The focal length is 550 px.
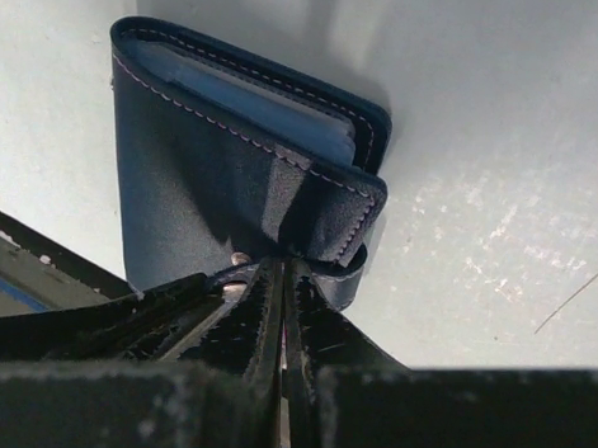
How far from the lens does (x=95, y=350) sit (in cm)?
11.2

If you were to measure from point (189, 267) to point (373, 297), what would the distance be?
0.058 metres

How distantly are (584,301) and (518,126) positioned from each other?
52mm

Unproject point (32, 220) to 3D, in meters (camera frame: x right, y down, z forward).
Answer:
(-0.125, -0.002, 0.252)

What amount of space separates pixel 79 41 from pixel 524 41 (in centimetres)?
12.1

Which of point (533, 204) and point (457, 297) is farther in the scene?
point (457, 297)

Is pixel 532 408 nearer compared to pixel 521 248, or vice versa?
pixel 532 408

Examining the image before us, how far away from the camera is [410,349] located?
182mm

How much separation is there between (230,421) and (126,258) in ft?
0.499

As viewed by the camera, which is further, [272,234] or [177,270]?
[177,270]

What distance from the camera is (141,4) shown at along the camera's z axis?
13.5 cm

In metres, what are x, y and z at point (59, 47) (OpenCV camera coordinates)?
(-0.073, -0.053, 0.161)

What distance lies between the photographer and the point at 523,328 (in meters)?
0.151

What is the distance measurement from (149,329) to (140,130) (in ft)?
0.162

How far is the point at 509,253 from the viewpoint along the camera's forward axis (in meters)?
0.136

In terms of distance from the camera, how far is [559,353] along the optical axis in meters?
0.151

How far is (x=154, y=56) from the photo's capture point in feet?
0.433

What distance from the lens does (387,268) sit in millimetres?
160

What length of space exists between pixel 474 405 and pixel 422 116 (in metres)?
0.095

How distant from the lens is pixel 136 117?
0.133m

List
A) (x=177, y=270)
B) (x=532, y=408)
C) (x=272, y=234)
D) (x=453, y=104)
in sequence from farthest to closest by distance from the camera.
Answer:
(x=177, y=270)
(x=272, y=234)
(x=453, y=104)
(x=532, y=408)

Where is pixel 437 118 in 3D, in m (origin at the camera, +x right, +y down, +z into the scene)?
(0.030, -0.023, 0.119)

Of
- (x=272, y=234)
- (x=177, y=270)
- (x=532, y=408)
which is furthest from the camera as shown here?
(x=177, y=270)
